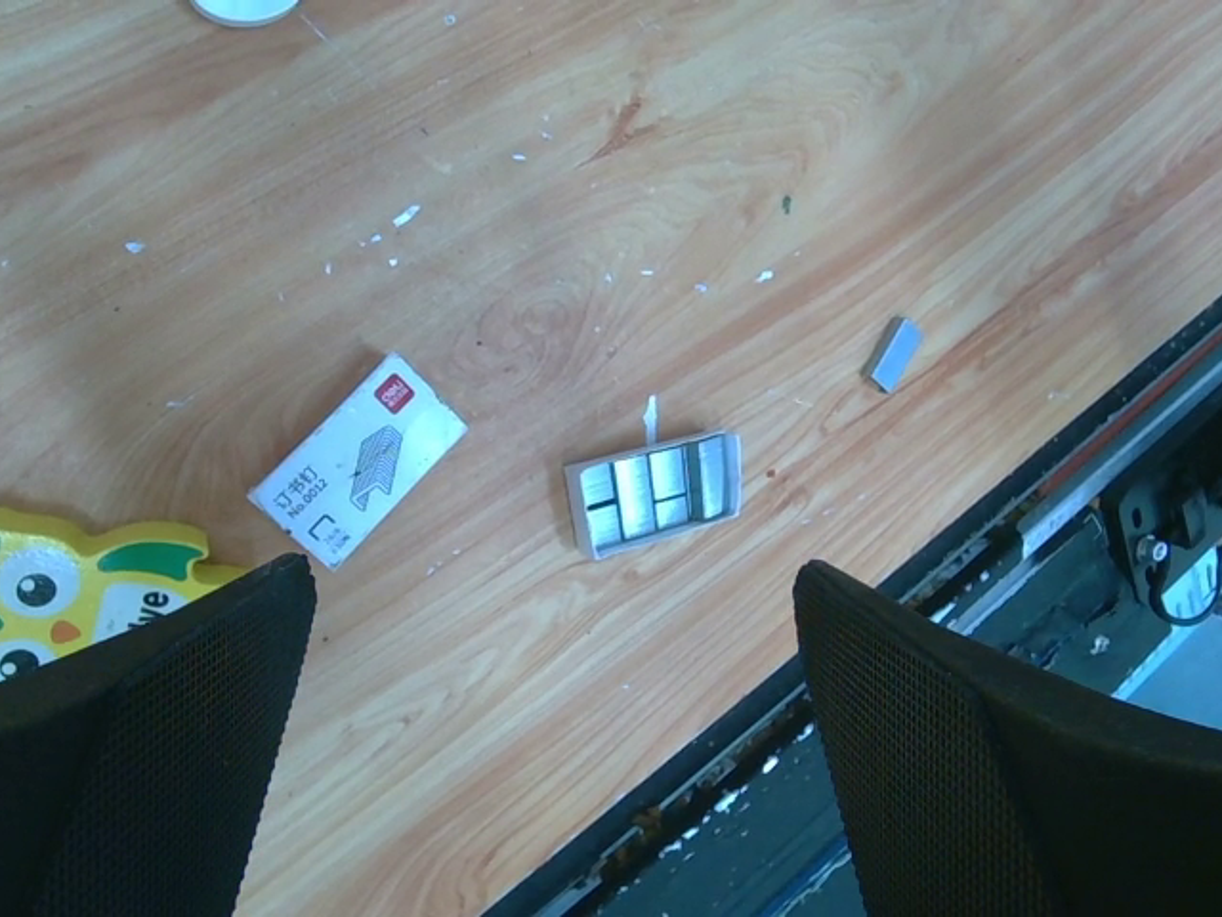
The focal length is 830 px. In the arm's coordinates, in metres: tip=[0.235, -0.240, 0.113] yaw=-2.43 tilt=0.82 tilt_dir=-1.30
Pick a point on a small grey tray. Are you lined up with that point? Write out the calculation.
Small grey tray: at (659, 491)
Spot straight below the gripper: (420, 489)
Error right in the image ≈ 0.083 m
Error up in the image ≈ -0.007 m
Image right, in the arm's axes = (cos(yaw), sin(yaw)) = (cos(-2.43), sin(-2.43)) = (-0.757, -0.653)
Image up, in the arm's axes = (-sin(yaw), cos(yaw)) = (0.653, -0.757)
Move = error right · image right + error up · image up = 0.083 · (-0.757, -0.653) + (-0.007) · (0.653, -0.757) = (-0.067, -0.049) m
Target = tip + move = (0.235, -0.240) + (-0.067, -0.049) = (0.168, -0.289) m
Distance to move = √((-0.067)² + (-0.049)²) = 0.083 m
Lined up (within 0.02 m)? 0.083 ≥ 0.02, so no
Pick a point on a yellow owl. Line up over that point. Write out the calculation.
Yellow owl: at (63, 587)
Spot straight below the gripper: (420, 489)
Error right in the image ≈ -0.088 m
Error up in the image ≈ -0.018 m
Image right, in the arm's axes = (cos(yaw), sin(yaw)) = (cos(-2.43), sin(-2.43)) = (-0.757, -0.653)
Image up, in the arm's axes = (-sin(yaw), cos(yaw)) = (0.653, -0.757)
Move = error right · image right + error up · image up = -0.088 · (-0.757, -0.653) + (-0.018) · (0.653, -0.757) = (0.055, 0.071) m
Target = tip + move = (0.235, -0.240) + (0.055, 0.071) = (0.290, -0.169) m
Distance to move = √(0.055² + 0.071²) = 0.090 m
Lined up before the move (within 0.02 m)? 0.090 ≥ 0.02, so no
